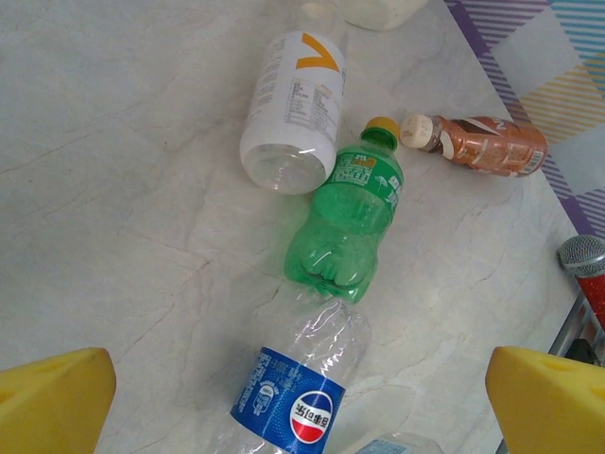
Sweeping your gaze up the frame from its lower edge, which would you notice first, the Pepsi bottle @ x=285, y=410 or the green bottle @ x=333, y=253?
the Pepsi bottle

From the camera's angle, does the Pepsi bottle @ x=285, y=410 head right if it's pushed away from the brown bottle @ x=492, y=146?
no

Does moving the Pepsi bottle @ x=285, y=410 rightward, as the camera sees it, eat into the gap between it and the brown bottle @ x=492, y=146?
yes

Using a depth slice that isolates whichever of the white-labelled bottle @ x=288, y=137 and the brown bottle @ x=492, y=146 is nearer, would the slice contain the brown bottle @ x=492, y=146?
no

